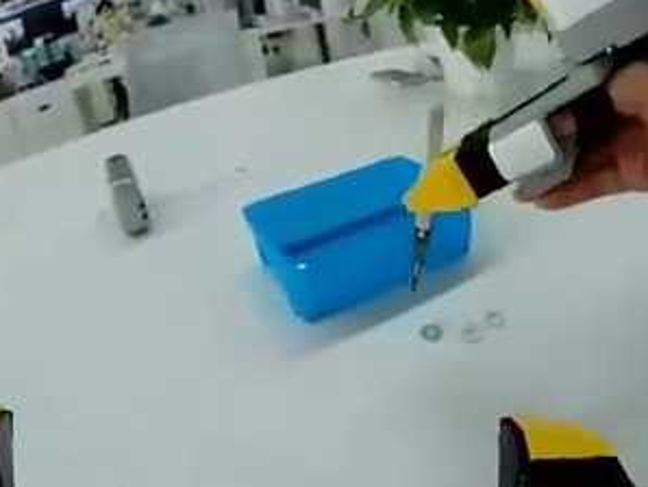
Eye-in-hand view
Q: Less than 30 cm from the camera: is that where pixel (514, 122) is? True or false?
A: True
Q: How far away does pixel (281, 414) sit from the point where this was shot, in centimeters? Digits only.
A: 27.1
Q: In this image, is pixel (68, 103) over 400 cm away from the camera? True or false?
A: False
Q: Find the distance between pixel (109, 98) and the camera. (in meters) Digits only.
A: 3.078
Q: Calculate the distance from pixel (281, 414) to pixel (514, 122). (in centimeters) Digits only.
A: 21.1
